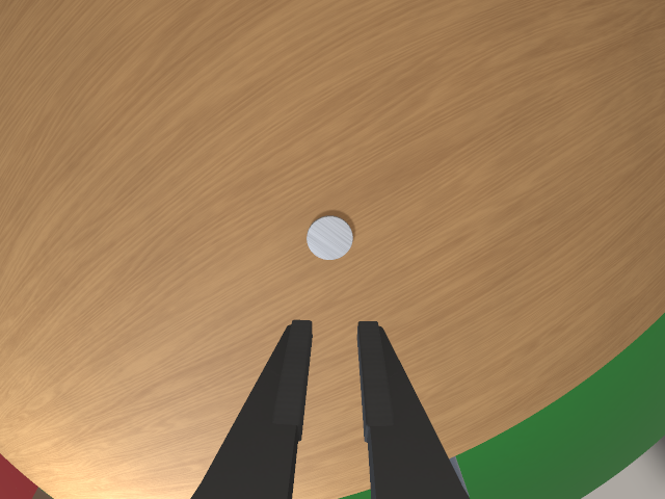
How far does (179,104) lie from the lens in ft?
0.512

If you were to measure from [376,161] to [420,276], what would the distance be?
0.075 m

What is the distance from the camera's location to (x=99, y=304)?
200 millimetres

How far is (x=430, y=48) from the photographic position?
15.0 cm

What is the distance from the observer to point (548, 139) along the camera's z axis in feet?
0.553

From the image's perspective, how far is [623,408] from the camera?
160.9 cm

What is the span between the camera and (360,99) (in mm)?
160

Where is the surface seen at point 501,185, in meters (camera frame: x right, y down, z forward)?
(0.101, -0.038, 0.179)

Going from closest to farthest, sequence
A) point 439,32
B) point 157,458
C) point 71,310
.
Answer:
point 439,32 < point 71,310 < point 157,458

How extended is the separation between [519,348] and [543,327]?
0.086 ft

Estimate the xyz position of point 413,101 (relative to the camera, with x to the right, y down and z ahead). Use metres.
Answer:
(0.043, -0.078, 0.161)

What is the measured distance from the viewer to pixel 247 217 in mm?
182

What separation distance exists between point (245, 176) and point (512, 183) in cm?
15.6

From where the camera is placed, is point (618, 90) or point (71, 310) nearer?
point (618, 90)

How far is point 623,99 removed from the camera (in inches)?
6.13

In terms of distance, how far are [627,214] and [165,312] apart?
0.352m

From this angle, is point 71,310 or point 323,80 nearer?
point 323,80

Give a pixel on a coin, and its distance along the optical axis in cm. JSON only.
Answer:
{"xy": [329, 237], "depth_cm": 18.5}
